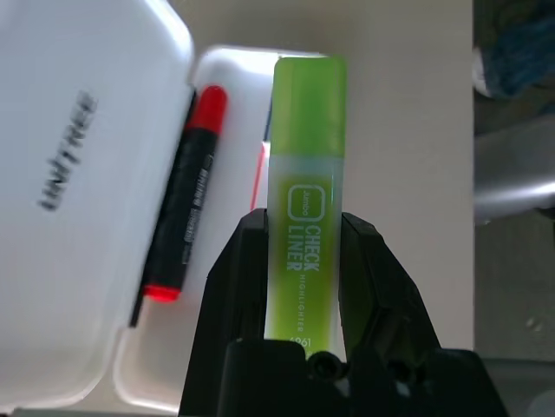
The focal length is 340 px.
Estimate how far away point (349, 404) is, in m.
0.054
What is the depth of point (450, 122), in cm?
20.1
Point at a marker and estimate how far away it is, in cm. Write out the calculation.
Position in the image: (184, 204)
Edge pixels: (157, 301), (212, 85)
Apparent size = √((212 − 157)² + (301 − 85)²) = 223 px
True size ≈ 12.5 cm
Depth = focal length × true size ÷ apparent size = 340 × 12.5 ÷ 223 = 19.1 cm
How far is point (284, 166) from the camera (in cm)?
10.9
